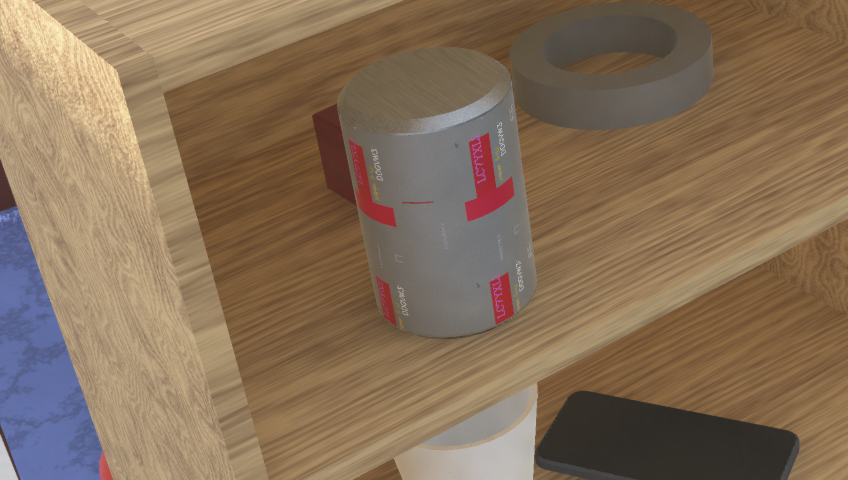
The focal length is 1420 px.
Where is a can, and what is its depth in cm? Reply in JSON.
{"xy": [440, 190], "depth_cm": 58.0}
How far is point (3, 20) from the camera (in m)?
0.57
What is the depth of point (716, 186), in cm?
69.9
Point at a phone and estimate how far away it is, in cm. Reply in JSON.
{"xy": [660, 443], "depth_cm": 81.7}
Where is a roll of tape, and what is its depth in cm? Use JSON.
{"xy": [615, 91], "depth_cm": 75.1}
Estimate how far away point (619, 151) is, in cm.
74.2
